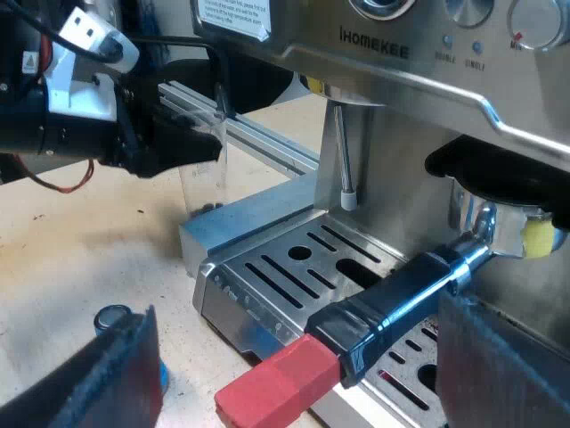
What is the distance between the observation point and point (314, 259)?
0.423 meters

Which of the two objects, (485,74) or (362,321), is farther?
(362,321)

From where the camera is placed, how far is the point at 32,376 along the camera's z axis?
40.5cm

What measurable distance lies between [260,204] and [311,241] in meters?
0.081

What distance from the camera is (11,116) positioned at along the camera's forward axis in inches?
15.04

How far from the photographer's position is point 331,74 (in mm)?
256

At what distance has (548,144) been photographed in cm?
18.9

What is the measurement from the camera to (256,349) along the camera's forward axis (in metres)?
0.383

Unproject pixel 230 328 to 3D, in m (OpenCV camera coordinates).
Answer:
(-0.047, 0.078, 0.406)

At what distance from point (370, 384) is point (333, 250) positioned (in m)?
0.132

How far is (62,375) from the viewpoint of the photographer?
81mm

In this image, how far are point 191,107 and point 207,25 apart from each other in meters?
0.473

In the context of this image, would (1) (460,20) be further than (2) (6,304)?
No

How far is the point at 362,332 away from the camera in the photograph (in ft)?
0.728

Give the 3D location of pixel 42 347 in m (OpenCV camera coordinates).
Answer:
(-0.196, 0.096, 0.429)

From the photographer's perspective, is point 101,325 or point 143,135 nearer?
point 101,325

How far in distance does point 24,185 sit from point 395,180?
1.515ft

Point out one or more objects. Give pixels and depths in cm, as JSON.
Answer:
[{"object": "drip tray", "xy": [294, 259], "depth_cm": 44.0}]
